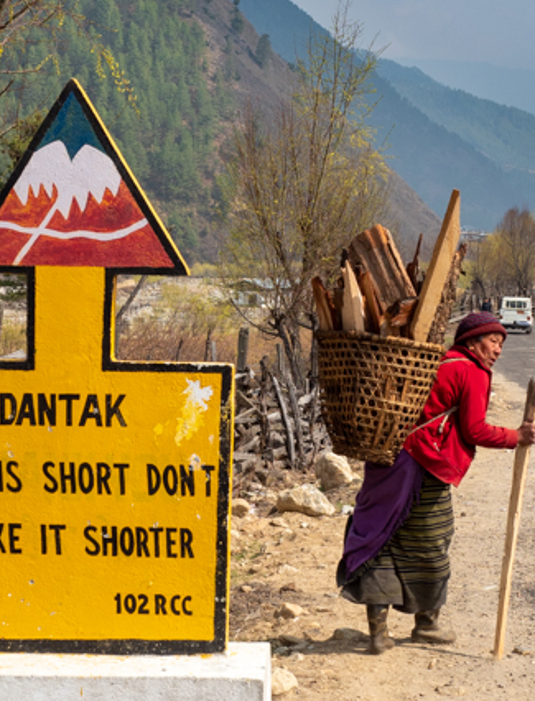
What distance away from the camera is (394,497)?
202 inches

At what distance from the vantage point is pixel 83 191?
3.68 metres

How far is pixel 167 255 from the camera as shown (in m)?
3.69

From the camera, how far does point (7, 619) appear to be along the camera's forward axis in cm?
367

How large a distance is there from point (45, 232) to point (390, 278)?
170cm

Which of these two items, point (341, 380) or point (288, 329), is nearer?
point (341, 380)

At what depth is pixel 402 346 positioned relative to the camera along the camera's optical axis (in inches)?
171

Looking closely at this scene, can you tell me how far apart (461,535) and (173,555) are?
5.25 metres

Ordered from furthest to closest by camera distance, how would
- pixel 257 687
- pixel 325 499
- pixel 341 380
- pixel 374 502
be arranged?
1. pixel 325 499
2. pixel 374 502
3. pixel 341 380
4. pixel 257 687

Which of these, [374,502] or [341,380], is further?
[374,502]

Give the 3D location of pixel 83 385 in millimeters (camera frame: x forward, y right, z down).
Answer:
(3649, -663, 127)

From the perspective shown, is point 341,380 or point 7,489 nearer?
point 7,489

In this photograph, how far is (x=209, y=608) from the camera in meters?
3.69

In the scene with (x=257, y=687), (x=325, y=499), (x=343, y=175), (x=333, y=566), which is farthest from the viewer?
(x=343, y=175)

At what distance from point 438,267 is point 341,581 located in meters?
1.83

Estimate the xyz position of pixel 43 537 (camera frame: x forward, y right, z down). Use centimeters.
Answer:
(367, -81, 67)

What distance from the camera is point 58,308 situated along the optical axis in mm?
3655

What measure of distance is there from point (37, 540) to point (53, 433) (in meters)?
0.39

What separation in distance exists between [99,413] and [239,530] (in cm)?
558

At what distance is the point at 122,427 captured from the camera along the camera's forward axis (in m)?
3.65

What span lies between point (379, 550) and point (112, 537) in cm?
193

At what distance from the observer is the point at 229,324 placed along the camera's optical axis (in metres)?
27.2

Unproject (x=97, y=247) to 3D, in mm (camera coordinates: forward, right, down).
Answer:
(3658, -614, -373)
